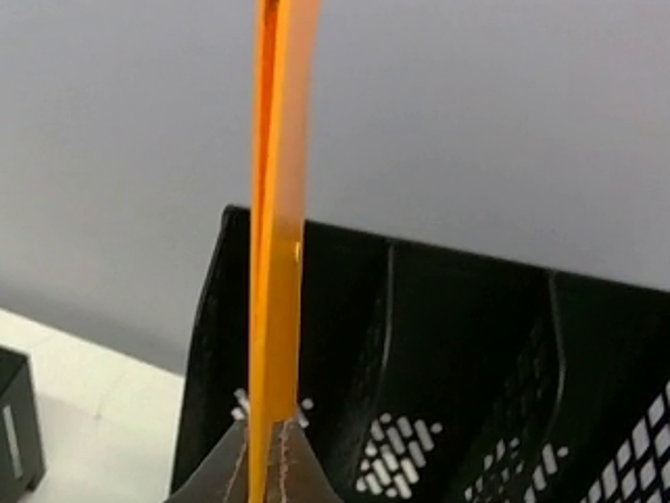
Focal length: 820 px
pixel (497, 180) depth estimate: 50 centimetres
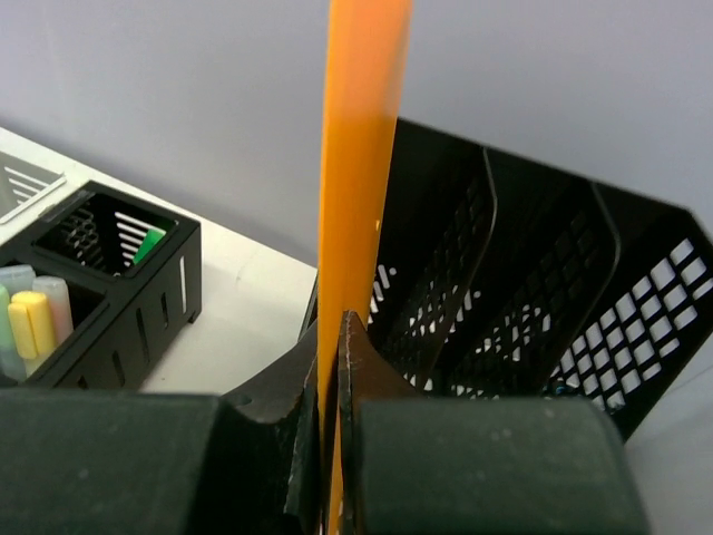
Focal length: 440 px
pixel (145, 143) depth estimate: 54 centimetres
